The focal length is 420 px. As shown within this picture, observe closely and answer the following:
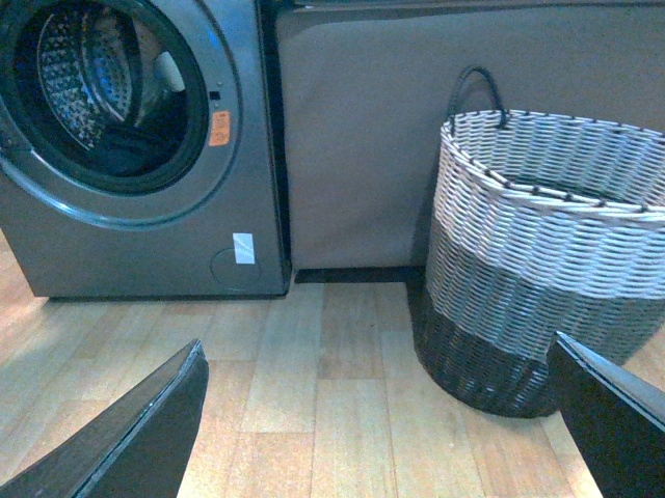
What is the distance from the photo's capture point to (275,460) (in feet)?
2.09

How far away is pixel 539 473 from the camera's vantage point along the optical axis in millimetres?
611

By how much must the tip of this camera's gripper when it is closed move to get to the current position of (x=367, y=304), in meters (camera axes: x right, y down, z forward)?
(0.071, 0.094, 0.852)

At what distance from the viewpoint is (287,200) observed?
905mm

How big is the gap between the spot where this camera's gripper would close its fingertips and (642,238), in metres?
0.52

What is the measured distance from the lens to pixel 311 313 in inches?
36.65

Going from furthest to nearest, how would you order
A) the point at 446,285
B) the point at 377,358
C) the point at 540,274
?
the point at 377,358 → the point at 446,285 → the point at 540,274

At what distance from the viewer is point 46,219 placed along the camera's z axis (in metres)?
0.85

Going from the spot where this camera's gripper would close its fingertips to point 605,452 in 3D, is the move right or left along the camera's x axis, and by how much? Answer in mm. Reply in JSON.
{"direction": "right", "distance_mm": 46}

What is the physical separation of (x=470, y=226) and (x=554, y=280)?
12.6cm

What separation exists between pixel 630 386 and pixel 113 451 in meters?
0.09

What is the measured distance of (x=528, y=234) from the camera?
0.52 m

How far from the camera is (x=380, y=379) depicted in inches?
30.43

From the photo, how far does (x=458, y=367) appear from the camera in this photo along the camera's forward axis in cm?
69.3

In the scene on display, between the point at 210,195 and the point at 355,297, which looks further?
the point at 355,297

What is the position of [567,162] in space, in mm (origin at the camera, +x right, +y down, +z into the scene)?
(445, -174, 778)

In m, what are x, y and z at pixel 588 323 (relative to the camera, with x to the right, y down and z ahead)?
(0.339, 0.092, 0.545)

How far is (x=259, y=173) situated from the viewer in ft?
2.60

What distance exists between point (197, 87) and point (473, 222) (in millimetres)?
517

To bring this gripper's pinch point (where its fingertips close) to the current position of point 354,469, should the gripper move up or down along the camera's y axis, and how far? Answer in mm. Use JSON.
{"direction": "down", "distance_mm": 304}

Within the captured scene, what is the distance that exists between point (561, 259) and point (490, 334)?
0.16 meters

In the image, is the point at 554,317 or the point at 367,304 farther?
the point at 367,304

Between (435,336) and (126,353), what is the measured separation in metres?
0.61

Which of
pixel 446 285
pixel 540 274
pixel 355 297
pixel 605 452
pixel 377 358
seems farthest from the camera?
pixel 355 297

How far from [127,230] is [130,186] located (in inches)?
3.86

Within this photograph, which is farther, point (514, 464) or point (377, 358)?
point (377, 358)

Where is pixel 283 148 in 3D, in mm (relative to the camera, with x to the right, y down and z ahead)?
(-101, -214, 841)
